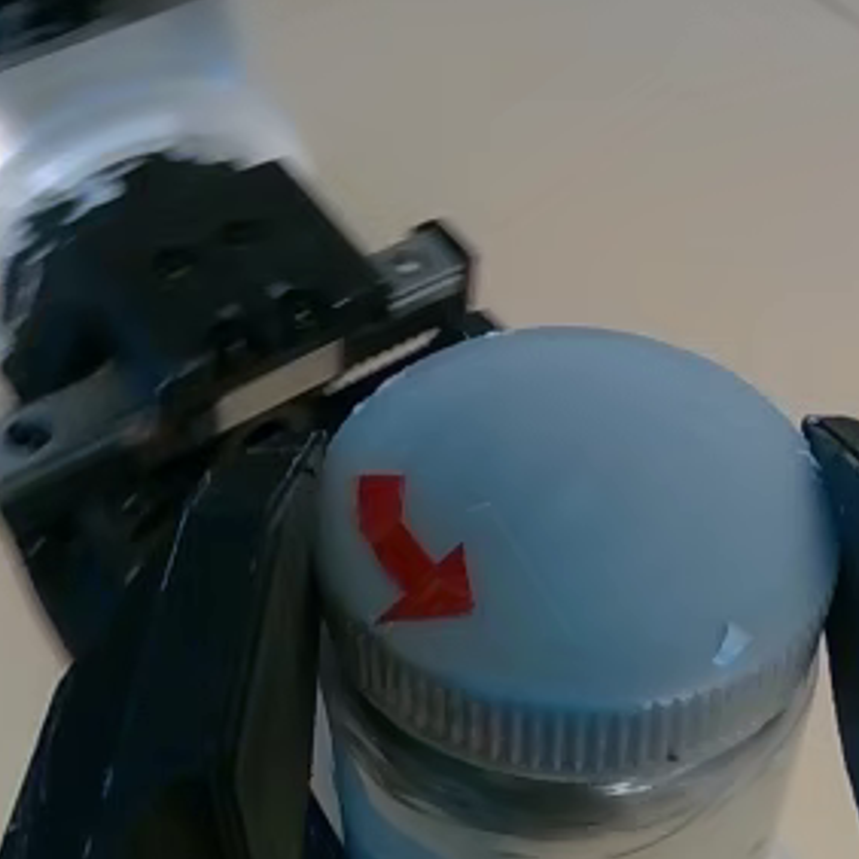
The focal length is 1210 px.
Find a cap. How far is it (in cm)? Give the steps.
Position in the image: (565, 531)
Endpoints: (318, 554), (836, 554)
Span in pixels = 836 - 318 = 518 px
True span: about 4.8 cm
Distance = focal length * true span / span in pixels = 1210 * 4.8 / 518 = 11.2 cm
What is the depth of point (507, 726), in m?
0.101
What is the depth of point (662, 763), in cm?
10.4
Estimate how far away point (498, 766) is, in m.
0.104
